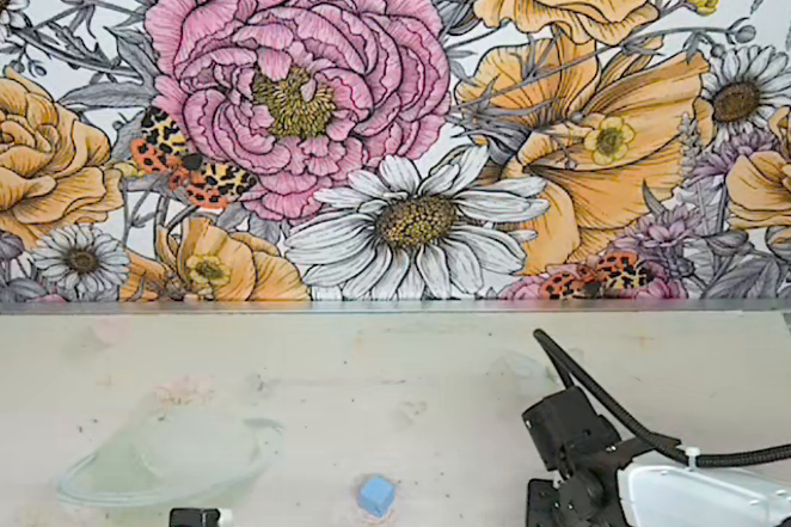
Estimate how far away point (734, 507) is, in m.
0.604
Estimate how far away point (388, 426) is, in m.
1.125
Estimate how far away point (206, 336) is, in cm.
121.6
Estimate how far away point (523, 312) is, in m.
1.266
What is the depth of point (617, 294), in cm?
128.1
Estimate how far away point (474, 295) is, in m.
1.280
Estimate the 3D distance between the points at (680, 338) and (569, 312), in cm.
15.1
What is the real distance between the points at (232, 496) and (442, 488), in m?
0.246
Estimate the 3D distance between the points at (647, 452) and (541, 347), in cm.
13.7
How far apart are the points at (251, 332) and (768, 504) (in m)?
0.769
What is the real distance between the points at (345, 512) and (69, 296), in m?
0.532
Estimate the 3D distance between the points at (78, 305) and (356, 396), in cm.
43.8
